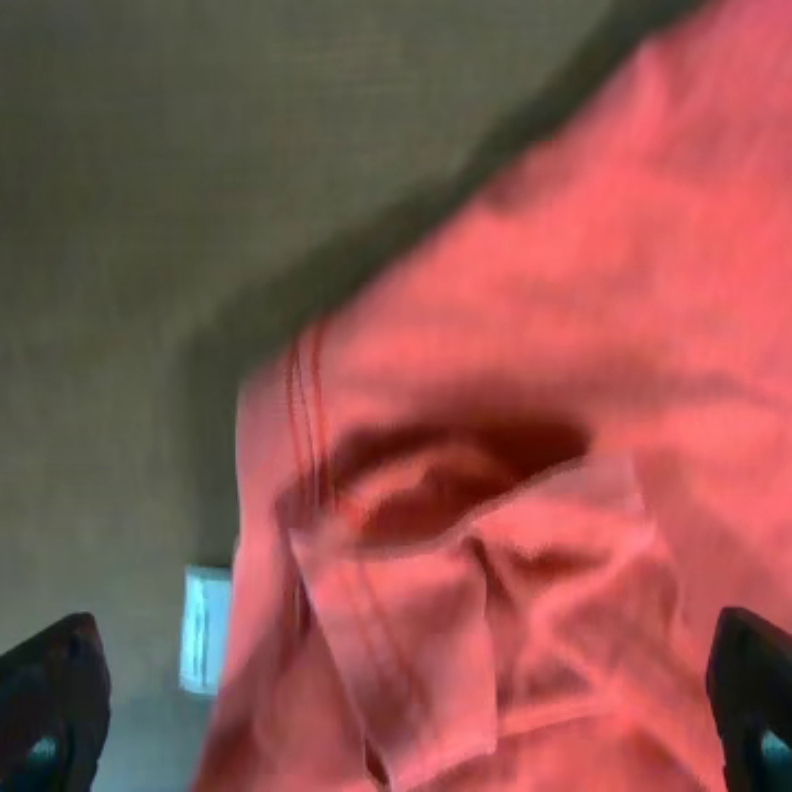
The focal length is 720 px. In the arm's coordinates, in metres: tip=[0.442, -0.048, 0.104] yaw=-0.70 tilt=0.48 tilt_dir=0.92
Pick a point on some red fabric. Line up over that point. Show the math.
Red fabric: at (716, 383)
Spot straight below the gripper: (417, 541)
Gap right in the picture ≈ 0.084 m
Gap up in the picture ≈ 0.041 m
Picture right, in the arm's axes = (cos(yaw), sin(yaw)) = (cos(-0.70), sin(-0.70)) = (0.765, -0.644)
Picture up, in the arm's axes = (-sin(yaw), cos(yaw)) = (0.644, 0.765)
Move = gap right · picture right + gap up · picture up = 0.084 · (0.765, -0.644) + 0.041 · (0.644, 0.765) = (0.091, -0.023) m
Target = tip + move = (0.442, -0.048) + (0.091, -0.023) = (0.533, -0.071) m
Distance to move = √(0.091² + (-0.023)²) = 0.094 m
Already lined up (within 0.02 m)? 0.094 ≥ 0.02, so no
